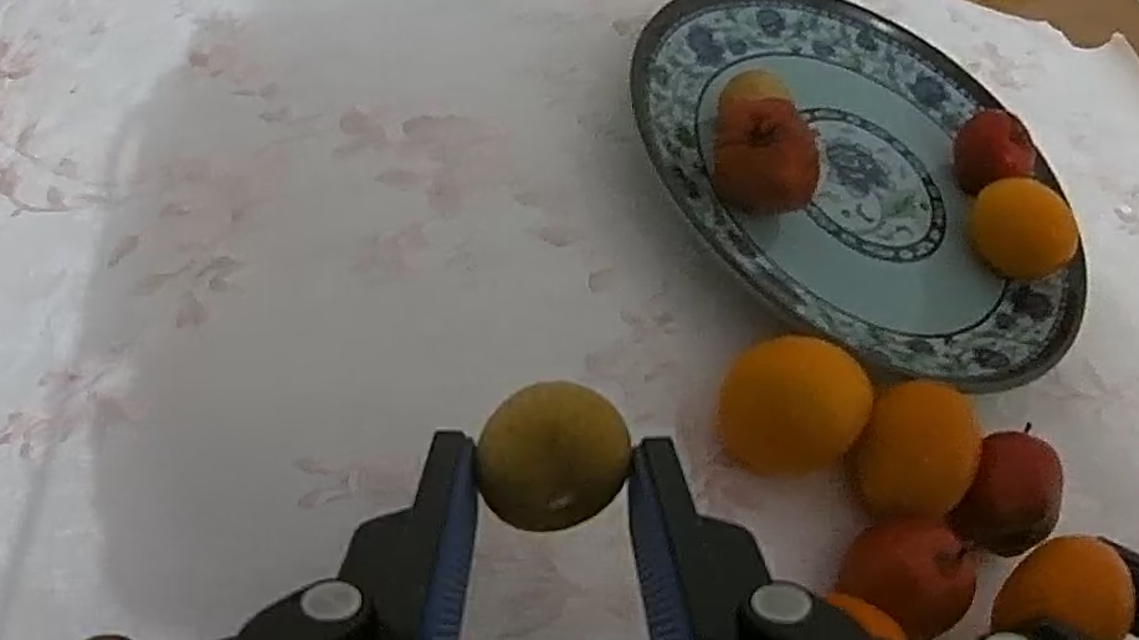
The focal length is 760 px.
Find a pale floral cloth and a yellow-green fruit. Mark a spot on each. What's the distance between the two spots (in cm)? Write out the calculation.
Pale floral cloth: at (276, 172), depth ≈ 19.7 cm
Yellow-green fruit: at (559, 441), depth ≈ 11.1 cm
Offset across the image ≈ 9.1 cm
Depth offset = 19.7 - 11.1 = 8.6 cm
Straight-line distance = √(offset across the image² + depth offset²) = √(9.1² + 8.6²) = 12.5 cm
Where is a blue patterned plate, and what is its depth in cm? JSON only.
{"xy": [876, 267], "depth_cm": 21.6}
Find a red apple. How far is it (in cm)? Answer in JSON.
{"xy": [1007, 508], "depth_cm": 15.3}
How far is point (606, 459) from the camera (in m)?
0.112
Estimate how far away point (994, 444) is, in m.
0.163
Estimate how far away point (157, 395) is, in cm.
15.3
